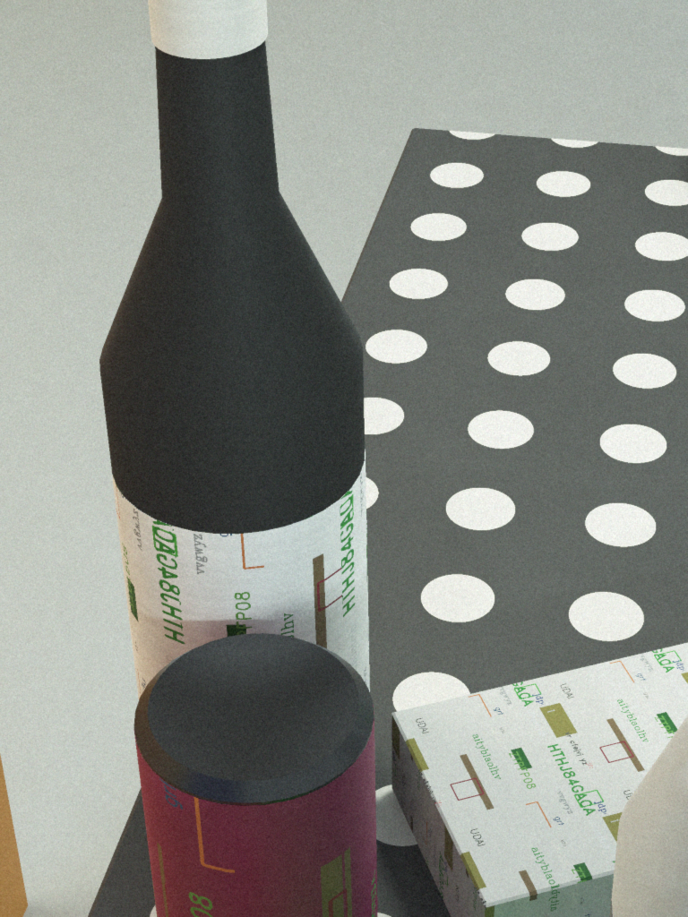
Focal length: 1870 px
From the surface at column 373, row 610 to the surface at column 525, row 417 it is 14.6 centimeters.
The distance from the surface at column 482, row 316 to the bottle @ column 232, row 377 is 41.2 centimeters.
The surface at column 525, row 417 has a depth from the camera of 83.4 centimeters.
In the real scene, the surface at column 151, row 96 and the surface at column 5, row 36 are separated by 35.1 centimeters, point to point.
Relative to the camera, the bottle @ column 232, row 377 sits at a depth of 50.6 centimeters.
